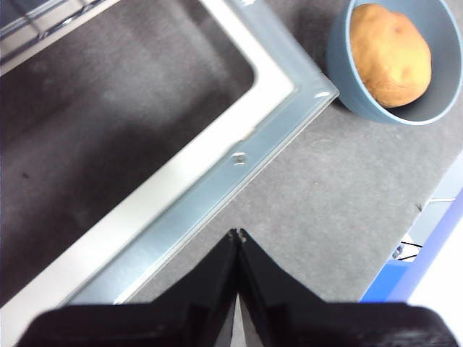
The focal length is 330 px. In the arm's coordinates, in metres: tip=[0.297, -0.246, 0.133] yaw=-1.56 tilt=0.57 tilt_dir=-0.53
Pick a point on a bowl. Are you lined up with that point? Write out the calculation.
Bowl: pixel (431, 16)
Where the gripper would land: (196, 238)
Gap right in the picture ≈ 0.198 m
Gap up in the picture ≈ 0.182 m
Picture right, in the arm's axes = (cos(yaw), sin(yaw)) = (cos(-1.56), sin(-1.56)) = (0.011, -1.000)
Picture up, in the arm's axes = (-sin(yaw), cos(yaw)) = (1.000, 0.011)
Move = gap right * picture right + gap up * picture up = 0.198 * (0.011, -1.000) + 0.182 * (1.000, 0.011) = (0.184, -0.196) m
Goal = tip + move = (0.297, -0.246) + (0.184, -0.196) = (0.481, -0.442) m
Length of the move = sqrt(0.184^2 + (-0.196)^2) = 0.269 m
Lined up (within 0.02 m)? 0.269 >= 0.02, so no
